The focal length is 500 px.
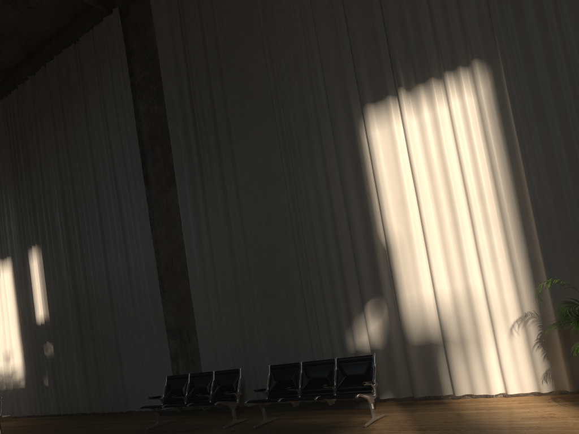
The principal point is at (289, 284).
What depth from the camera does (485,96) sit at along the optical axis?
6.46 m

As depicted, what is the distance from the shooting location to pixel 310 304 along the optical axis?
26.5ft

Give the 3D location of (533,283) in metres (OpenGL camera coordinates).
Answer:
(3.07, 0.01, -6.24)

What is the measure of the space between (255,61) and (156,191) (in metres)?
3.41

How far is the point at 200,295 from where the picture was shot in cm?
950

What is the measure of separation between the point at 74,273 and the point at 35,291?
182 centimetres

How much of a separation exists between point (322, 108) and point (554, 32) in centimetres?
329

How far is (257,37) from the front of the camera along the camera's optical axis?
854cm

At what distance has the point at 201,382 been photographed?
8.49 m

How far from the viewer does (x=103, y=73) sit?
1104 cm

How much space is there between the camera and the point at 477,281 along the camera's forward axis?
21.8ft

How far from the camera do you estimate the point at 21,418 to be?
13.7 metres

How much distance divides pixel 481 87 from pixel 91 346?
956 cm

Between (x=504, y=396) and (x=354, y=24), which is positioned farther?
(x=354, y=24)

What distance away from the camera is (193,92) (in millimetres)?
9416

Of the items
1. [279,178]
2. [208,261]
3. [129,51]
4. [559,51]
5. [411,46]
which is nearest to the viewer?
[559,51]

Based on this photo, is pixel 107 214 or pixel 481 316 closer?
pixel 481 316

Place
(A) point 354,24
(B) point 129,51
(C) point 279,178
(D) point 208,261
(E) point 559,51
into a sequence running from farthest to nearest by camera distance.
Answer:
(B) point 129,51 → (D) point 208,261 → (C) point 279,178 → (A) point 354,24 → (E) point 559,51

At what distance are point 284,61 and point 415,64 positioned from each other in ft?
7.76

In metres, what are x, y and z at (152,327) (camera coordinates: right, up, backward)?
(-2.86, -0.90, -10.35)

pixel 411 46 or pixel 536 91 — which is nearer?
pixel 536 91

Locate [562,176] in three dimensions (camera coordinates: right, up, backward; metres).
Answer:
(3.28, 1.30, -5.98)

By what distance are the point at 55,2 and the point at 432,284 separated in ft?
34.6
